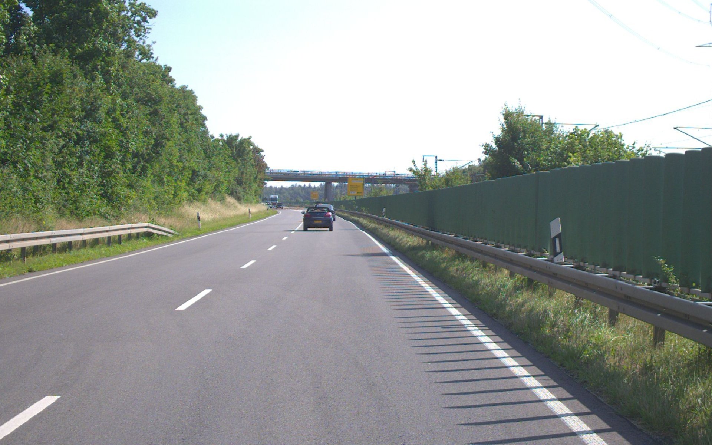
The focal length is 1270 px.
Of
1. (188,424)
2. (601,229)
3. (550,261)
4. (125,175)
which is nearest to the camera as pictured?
(188,424)

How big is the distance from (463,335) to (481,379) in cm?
356

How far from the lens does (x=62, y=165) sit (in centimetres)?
4704

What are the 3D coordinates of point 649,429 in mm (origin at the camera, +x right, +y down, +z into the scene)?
(2024, 1434, 8680)

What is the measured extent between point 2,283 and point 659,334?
1382 centimetres

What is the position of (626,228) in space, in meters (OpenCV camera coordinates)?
(2.95, 0.11, 13.77)

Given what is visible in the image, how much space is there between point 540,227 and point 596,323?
215 inches

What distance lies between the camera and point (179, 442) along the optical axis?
26.1ft

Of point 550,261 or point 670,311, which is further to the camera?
point 550,261

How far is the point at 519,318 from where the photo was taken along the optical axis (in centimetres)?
1616

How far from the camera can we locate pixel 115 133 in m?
52.5

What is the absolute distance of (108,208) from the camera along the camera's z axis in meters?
54.2

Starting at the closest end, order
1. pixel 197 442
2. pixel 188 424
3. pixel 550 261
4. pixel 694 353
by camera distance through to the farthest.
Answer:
pixel 197 442 < pixel 188 424 < pixel 694 353 < pixel 550 261

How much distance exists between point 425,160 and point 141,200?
22.8 metres

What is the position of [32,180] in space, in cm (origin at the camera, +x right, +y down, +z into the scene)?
(-1026, -118, 4051)

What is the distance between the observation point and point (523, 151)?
3941cm

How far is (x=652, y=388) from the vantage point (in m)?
9.49

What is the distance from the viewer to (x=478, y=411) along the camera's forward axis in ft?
30.3

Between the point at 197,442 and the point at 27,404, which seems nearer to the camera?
the point at 197,442

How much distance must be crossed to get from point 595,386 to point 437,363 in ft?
5.68

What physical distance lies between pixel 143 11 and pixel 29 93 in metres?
17.7

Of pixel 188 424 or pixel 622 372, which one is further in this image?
pixel 622 372

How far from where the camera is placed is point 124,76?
2391 inches
